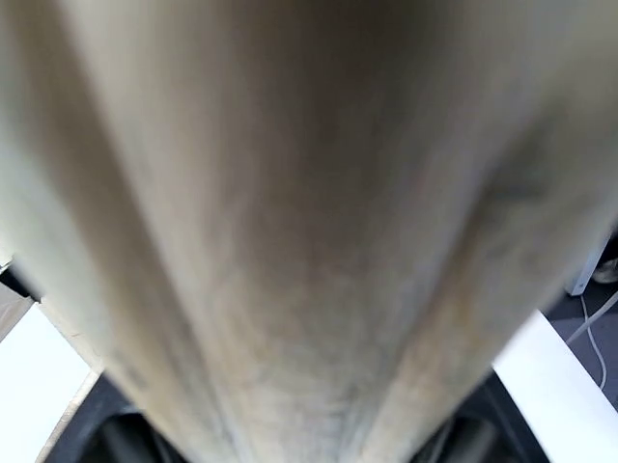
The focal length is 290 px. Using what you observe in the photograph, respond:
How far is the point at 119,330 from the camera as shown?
6.9 centimetres

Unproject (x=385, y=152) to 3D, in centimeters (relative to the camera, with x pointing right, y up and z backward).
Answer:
(2.0, 2.6, -7.5)

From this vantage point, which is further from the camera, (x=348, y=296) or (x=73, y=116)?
(x=73, y=116)

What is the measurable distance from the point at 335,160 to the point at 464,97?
39mm

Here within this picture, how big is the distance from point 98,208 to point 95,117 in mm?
28

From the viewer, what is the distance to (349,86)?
7.4 centimetres

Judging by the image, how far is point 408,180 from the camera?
0.247ft

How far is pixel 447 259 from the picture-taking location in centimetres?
7.3

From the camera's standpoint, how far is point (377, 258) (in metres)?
0.069

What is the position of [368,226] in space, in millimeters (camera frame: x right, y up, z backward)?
(15, 6, -72)

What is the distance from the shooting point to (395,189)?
7.4 centimetres

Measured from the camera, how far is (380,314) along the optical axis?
0.209ft

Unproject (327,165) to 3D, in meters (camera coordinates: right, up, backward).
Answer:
(0.005, 0.022, -0.075)

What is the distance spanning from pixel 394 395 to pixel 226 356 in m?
0.037

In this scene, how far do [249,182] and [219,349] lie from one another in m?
0.042

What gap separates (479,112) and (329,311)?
6.9cm

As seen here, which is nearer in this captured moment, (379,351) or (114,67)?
(379,351)

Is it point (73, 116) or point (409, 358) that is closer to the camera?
point (409, 358)

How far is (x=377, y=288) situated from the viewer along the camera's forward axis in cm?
6.6

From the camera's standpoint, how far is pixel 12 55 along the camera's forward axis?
98mm

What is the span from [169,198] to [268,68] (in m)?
0.043
